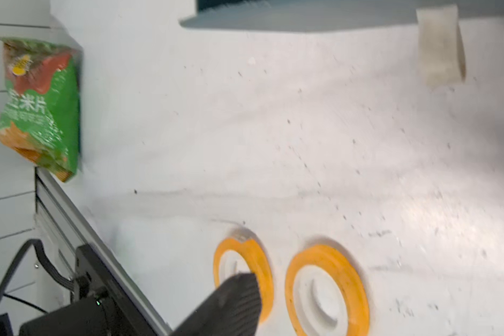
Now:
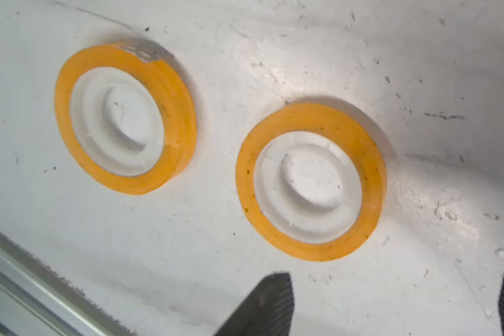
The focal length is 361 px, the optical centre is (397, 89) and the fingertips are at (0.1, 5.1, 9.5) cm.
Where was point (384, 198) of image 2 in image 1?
[368, 306]
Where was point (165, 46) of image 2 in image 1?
[252, 230]
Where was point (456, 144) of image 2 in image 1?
[392, 253]
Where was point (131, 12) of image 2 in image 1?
[237, 215]
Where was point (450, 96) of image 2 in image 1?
[377, 218]
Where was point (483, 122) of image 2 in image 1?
[400, 232]
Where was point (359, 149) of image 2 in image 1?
[338, 270]
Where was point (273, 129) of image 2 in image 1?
[295, 267]
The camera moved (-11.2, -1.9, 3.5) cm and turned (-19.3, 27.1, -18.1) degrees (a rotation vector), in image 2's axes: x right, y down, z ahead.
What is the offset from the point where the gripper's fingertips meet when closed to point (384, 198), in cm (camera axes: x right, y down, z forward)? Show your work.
In image 1: (368, 306)
Lens distortion: small
Corrected for the turn = (368, 306) rotated by (19.3, -27.1, 18.1) degrees = (137, 141)
Disparity in x = 137 - 384 = -247 px
Pixels from centre = 137 - 397 = -260 px
Depth = (focal length * move right - pixels from centre * move ahead) / disparity = (361 * (-11.2) - (-260) * 3.5) / (-247) = (-4043.2 - (-910)) / (-247) = -3133.2 / (-247) = 12.7 cm
Right of the camera ~ -0.4 cm
Down from the camera ~ 3.6 cm
Offset = (right, down, depth) - fingertips = (-0.4, 3.6, 12.7) - (0.1, 5.1, 9.5) = (-0.5, -1.5, 3.2) cm
Between the fingers? no
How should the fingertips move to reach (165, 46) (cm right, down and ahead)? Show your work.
In image 1: (252, 230)
Lens distortion: small
Corrected for the turn = (252, 230) rotated by (19.3, -27.1, 18.1) degrees = (-31, 29)
Disparity in x = -31 - 165 = -196 px
Pixels from centre = -31 - 397 = -428 px
Depth = (focal length * move right - pixels from centre * move ahead) / disparity = (361 * (-11.2) - (-428) * 3.5) / (-196) = (-4043.2 - (-1498)) / (-196) = -2545.2 / (-196) = 13.0 cm
Right of the camera ~ -8.4 cm
Down from the camera ~ -1.4 cm
Offset = (right, down, depth) - fingertips = (-8.4, -1.4, 13.0) - (0.1, 5.1, 9.5) = (-8.5, -6.5, 3.5) cm
Between the fingers? no
